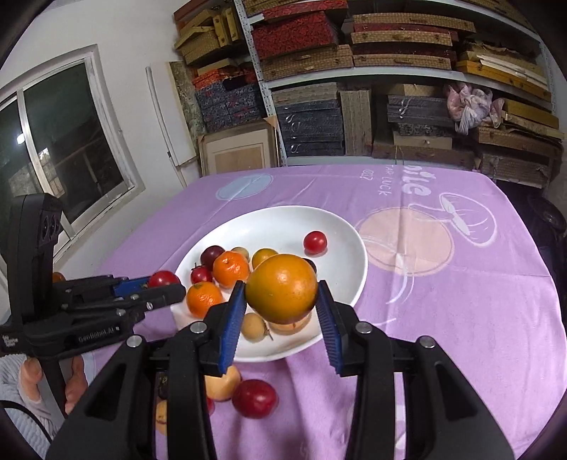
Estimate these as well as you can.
- How wide do my fingers need to spread to hold the red cherry tomato at x=315, y=240 in millimetres? Answer in a sentence.
- Side to side, the width of the red cherry tomato at x=315, y=240 is about 31 mm.
- I'm wondering how far the cloth at x=443, y=293 is from the red cherry tomato at x=315, y=240. In millimetres, please. Answer in a sentence.
- The estimated distance from the cloth at x=443, y=293 to the red cherry tomato at x=315, y=240 is 182 mm.
- Which is farther out, the red cherry tomato at x=315, y=240 or the white oval plate? Answer in a sentence.
- Comparing the red cherry tomato at x=315, y=240 with the white oval plate, the object at greater depth is the white oval plate.
